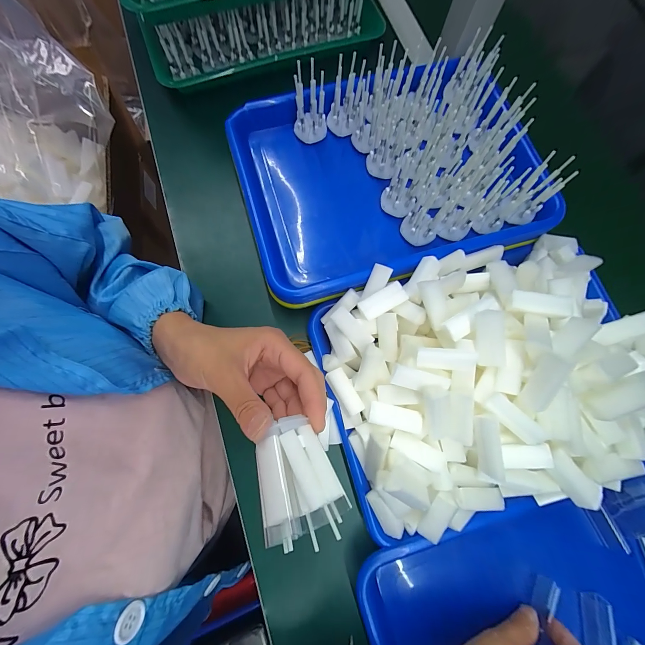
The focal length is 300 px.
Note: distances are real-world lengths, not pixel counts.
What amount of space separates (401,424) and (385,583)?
0.653 ft

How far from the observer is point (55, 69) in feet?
1.258

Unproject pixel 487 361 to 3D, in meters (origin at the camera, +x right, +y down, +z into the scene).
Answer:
(0.137, 0.032, 0.246)

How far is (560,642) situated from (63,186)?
0.749 m

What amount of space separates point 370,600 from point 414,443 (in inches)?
5.44

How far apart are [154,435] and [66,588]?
0.090 meters

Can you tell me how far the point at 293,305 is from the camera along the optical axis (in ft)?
1.032

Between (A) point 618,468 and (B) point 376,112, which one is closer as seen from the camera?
(A) point 618,468

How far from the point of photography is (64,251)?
0.249m

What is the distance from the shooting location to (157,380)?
0.795 ft

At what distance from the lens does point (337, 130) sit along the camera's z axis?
0.366 m

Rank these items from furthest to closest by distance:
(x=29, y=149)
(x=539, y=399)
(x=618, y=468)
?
(x=29, y=149) > (x=618, y=468) > (x=539, y=399)

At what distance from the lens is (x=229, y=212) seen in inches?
26.56

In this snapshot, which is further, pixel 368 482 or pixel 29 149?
pixel 29 149

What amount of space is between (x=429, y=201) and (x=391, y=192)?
0.139 ft

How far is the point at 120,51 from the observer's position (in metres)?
0.741

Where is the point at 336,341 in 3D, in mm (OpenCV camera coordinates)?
(13, 18, 289)

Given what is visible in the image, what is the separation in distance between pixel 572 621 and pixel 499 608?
0.205ft

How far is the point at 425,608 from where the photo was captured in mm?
298

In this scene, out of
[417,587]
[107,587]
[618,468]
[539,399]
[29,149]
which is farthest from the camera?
[29,149]

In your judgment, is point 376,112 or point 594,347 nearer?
point 594,347

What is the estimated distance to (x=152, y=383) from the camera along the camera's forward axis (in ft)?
0.775

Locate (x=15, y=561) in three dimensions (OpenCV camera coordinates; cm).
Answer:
(-15.8, 12.3, 15.2)
